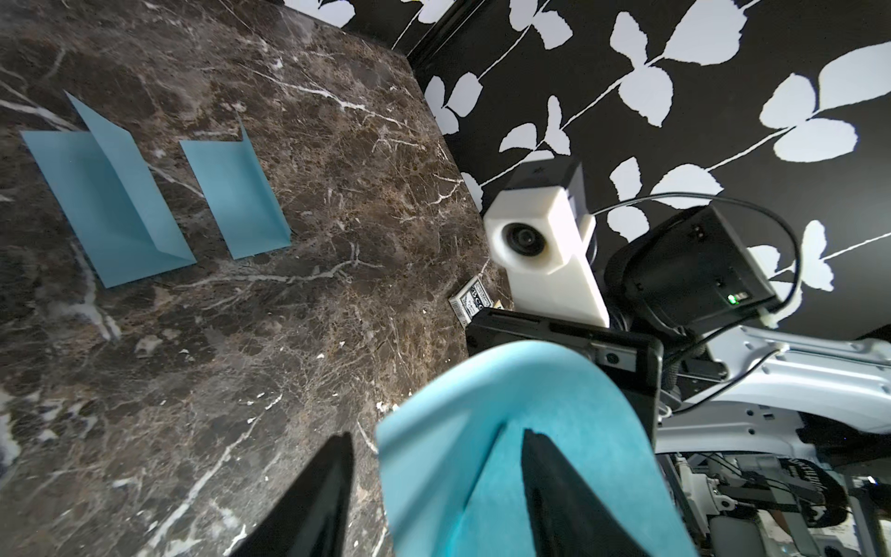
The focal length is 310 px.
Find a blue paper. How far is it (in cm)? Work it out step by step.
Position in the image: (242, 202)
Edges: (215, 141), (264, 252)
Size in pixels = sqrt((264 - 215)^2 + (252 - 141)^2) = 121 px
Physical size ≈ 11.9 cm
Distance = focal length * physical size / size in pixels = 310 * 11.9 / 121 = 30.5 cm
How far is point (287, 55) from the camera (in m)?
0.441
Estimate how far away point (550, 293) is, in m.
0.157
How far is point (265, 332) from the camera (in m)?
0.296
